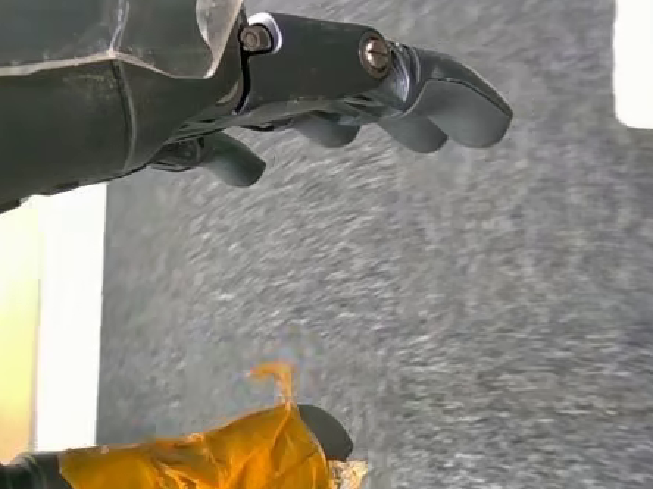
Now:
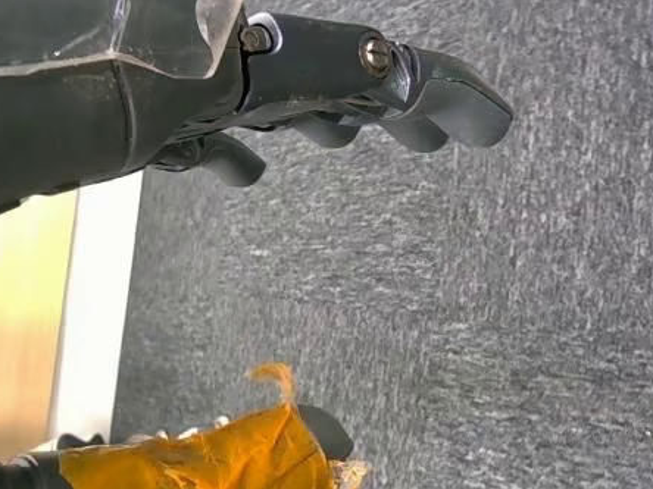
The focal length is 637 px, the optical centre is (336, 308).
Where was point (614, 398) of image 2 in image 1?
[575, 384]
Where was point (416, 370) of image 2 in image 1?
[388, 387]
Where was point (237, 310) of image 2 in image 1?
[208, 356]
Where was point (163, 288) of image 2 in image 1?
[133, 346]
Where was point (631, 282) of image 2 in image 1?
[576, 272]
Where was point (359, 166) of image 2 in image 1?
[311, 201]
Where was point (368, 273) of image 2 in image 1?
[331, 301]
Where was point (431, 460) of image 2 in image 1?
[412, 473]
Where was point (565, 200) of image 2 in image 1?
[505, 205]
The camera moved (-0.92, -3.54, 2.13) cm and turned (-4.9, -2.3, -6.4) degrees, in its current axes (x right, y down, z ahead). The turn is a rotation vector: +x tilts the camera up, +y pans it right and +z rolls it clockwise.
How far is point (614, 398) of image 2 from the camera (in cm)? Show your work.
In image 1: (575, 384)
Lens distortion: small
Without the rotation = (575, 384) rotated by (4.9, 2.3, 6.4) degrees = (595, 358)
Disparity in y = 358 - 398 = -40 px
Pixels from centre = 358 - 308 = 50 px
Depth = (focal length × move down - pixels from centre × move ahead) / disparity = (637 × (-3.54) - 50 × 2.13) / (-40) = (-2254.98 - 106.5) / (-40) = -2361.48 / (-40) = 59.0 cm
